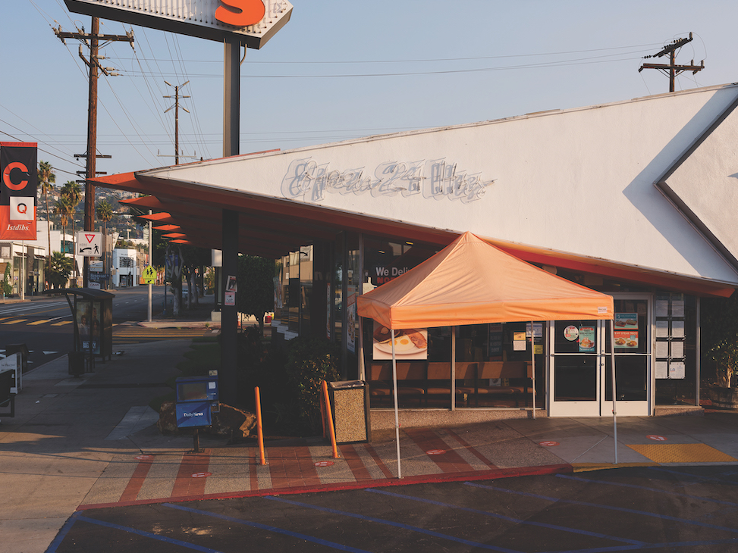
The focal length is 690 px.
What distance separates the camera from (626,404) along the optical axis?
14.2 m

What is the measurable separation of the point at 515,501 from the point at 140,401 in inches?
427

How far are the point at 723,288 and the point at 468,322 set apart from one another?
20.5ft

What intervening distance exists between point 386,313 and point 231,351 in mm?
4136

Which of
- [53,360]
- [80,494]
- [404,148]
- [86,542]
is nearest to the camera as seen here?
[86,542]

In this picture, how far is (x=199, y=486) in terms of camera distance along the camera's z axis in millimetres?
10000

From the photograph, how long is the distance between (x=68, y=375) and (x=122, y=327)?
21.5 m

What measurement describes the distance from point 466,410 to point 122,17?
10622 millimetres

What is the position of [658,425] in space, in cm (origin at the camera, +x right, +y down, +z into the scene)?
(555, 285, 1354)

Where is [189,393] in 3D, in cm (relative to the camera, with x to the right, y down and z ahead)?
(-320, 208, 1214)

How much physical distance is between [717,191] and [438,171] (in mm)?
5440

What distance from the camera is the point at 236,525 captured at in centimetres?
847

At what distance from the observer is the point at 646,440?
12346 mm

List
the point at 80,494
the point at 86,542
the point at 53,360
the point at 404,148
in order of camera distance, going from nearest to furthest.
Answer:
the point at 86,542 < the point at 80,494 < the point at 404,148 < the point at 53,360

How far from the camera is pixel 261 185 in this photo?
11.9 m

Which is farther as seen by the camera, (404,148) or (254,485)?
(404,148)

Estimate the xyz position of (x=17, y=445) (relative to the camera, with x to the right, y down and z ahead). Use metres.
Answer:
(-6.60, 3.17, 12.69)

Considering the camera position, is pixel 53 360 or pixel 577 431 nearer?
pixel 577 431

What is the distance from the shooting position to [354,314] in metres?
13.6

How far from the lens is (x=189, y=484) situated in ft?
33.2

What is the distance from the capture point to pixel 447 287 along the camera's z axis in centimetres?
1113

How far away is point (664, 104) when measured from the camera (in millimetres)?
13570

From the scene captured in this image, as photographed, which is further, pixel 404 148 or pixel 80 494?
pixel 404 148
